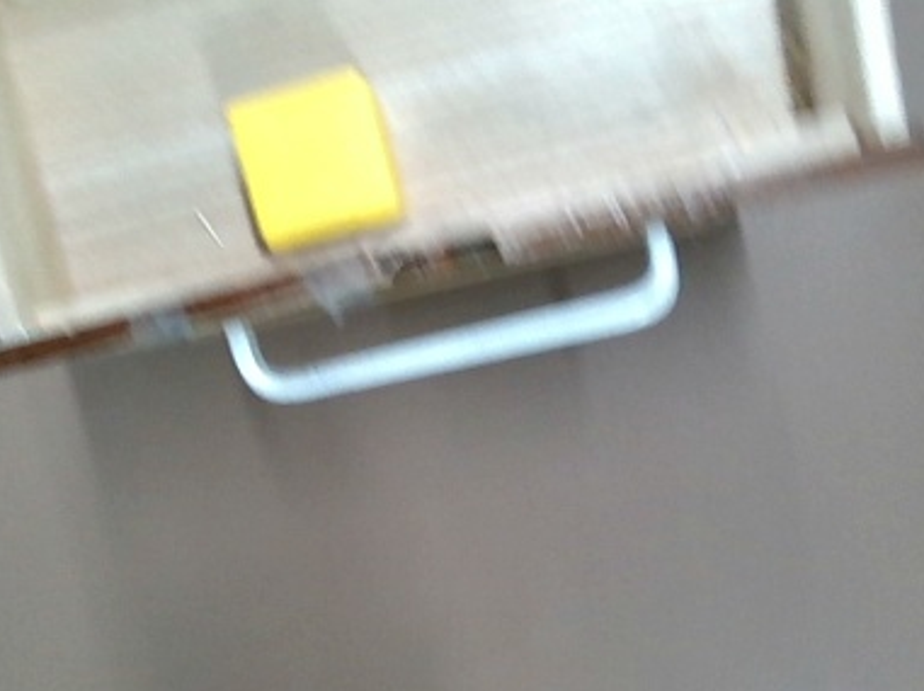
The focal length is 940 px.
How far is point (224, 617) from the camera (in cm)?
51.0
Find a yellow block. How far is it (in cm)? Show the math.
Position in the image: (311, 141)
Edge pixels: (296, 83), (335, 238)
Span in pixels = √((335 - 296)² + (238 - 83)²) = 160 px
Actual span ≈ 5.4 cm
Depth = focal length × actual span / span in pixels = 940 × 5.4 / 160 = 31.7 cm
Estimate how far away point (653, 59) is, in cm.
35.6
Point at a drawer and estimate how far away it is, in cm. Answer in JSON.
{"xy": [614, 15], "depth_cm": 35.4}
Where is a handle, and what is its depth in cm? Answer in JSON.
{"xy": [634, 306], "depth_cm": 33.6}
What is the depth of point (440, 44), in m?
0.359
